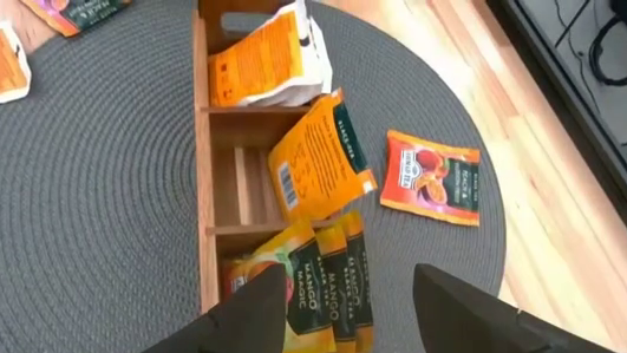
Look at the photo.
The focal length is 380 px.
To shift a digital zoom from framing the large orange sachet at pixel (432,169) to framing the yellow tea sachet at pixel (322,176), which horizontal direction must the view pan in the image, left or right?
left
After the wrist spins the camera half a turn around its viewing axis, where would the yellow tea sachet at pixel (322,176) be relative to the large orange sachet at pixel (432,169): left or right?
right
